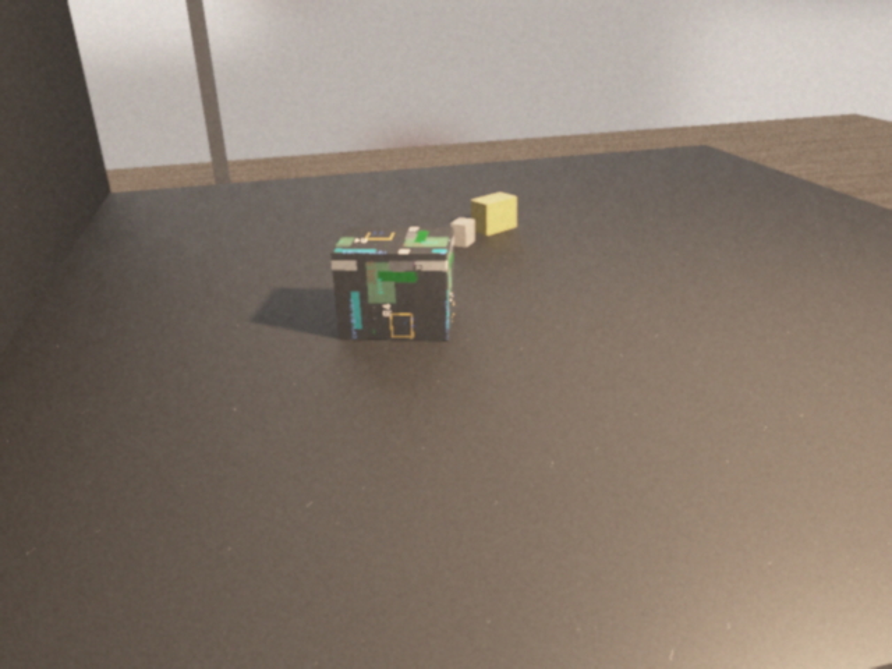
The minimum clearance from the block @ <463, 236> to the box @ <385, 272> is 0.198 m.
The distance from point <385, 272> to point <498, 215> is 0.355 m.
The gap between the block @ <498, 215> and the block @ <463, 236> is 0.028 m.
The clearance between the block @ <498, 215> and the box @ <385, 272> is 0.248 m.
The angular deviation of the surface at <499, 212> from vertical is 0 deg.
